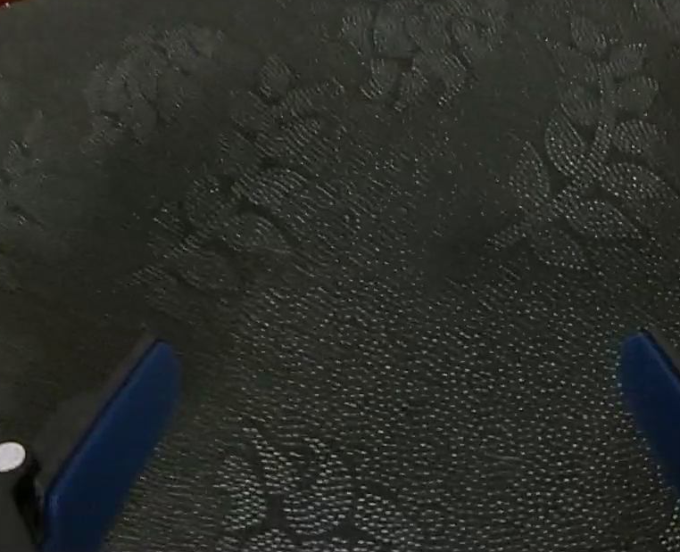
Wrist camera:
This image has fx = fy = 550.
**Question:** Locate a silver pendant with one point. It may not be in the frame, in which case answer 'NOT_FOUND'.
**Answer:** NOT_FOUND

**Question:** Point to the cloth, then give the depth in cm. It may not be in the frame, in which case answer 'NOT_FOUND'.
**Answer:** (446, 183), 22.5 cm

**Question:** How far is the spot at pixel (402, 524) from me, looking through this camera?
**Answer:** 17.8 cm

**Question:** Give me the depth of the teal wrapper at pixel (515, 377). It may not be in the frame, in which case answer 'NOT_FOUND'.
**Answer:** NOT_FOUND

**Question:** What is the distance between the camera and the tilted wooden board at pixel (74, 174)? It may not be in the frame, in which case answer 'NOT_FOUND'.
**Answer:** NOT_FOUND

